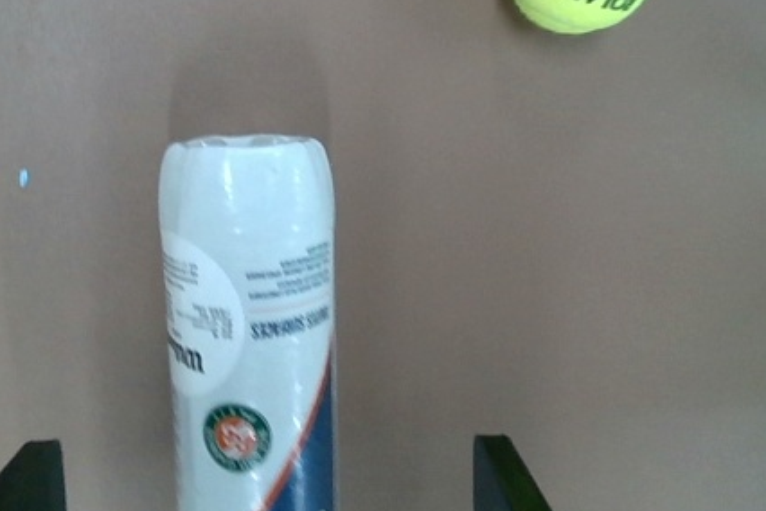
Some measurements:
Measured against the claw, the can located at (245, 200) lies left.
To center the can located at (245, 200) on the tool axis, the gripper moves 0.015 m to the left and 0.045 m up.
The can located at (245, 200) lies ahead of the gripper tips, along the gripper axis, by 0.111 m.
